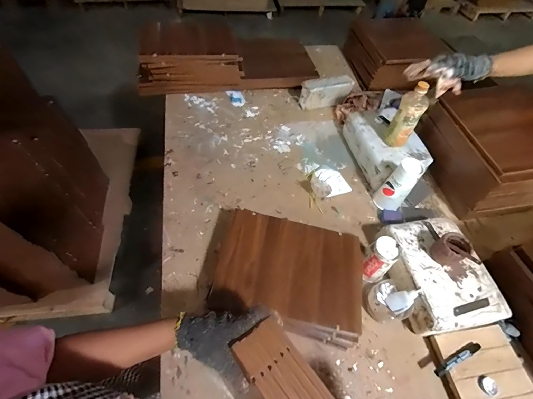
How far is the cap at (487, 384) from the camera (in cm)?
57.4
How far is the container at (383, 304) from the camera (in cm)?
66.3
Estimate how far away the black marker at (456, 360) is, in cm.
59.1
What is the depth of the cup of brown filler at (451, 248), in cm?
64.2
